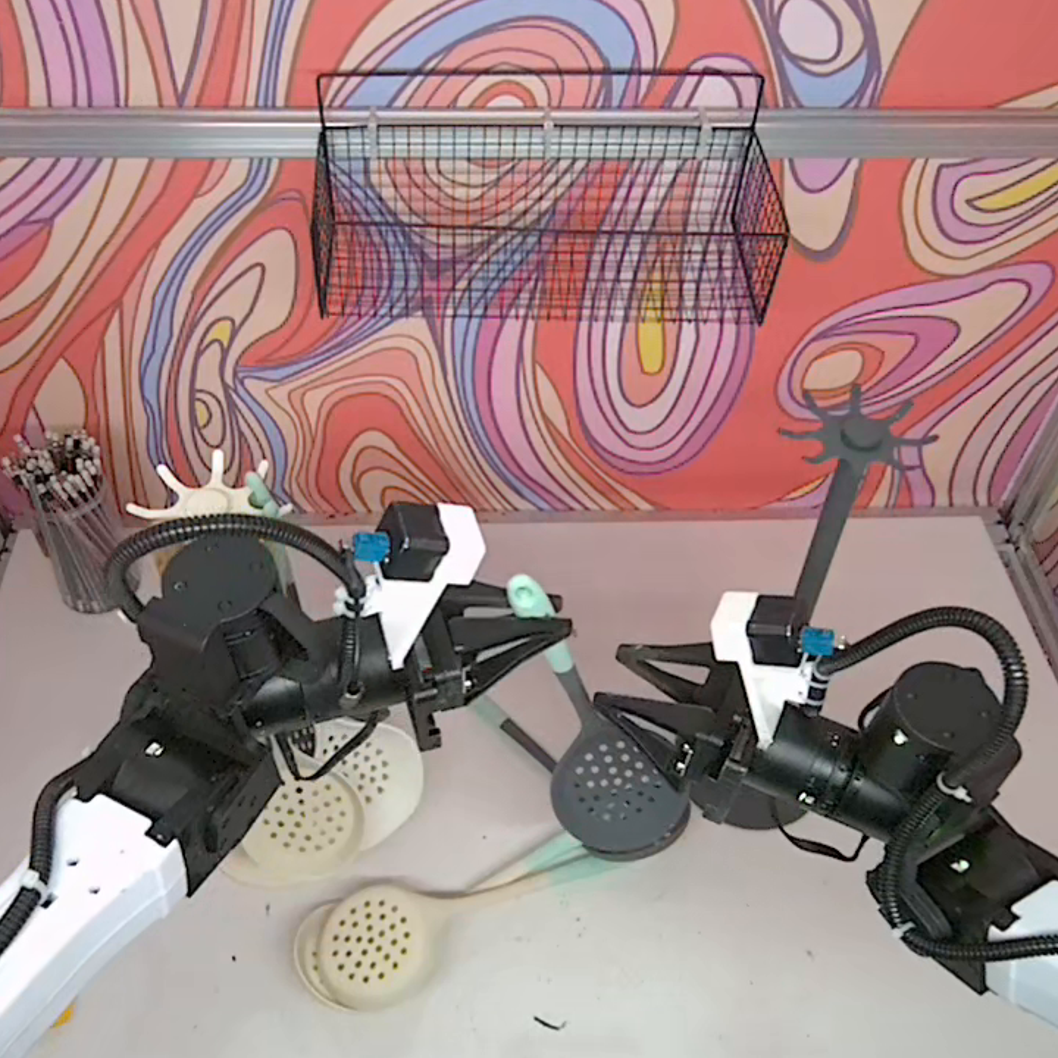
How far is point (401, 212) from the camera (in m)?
0.991
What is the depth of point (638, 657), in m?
0.690
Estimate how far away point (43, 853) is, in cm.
49.3
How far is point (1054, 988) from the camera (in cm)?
53.7
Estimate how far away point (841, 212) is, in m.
0.997
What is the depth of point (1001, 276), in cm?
104.2
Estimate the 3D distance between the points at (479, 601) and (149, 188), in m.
0.602
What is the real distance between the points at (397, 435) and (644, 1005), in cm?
63.6
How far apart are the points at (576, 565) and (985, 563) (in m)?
0.456
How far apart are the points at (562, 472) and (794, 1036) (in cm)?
63.8
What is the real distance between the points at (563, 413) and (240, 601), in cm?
71.6
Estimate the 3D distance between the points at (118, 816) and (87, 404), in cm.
74.2
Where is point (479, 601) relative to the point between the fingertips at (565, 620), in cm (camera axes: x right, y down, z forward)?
-5.0, -1.1, -2.2
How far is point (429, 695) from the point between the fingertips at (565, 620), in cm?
10.4
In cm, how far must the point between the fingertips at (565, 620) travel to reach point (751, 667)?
10.8
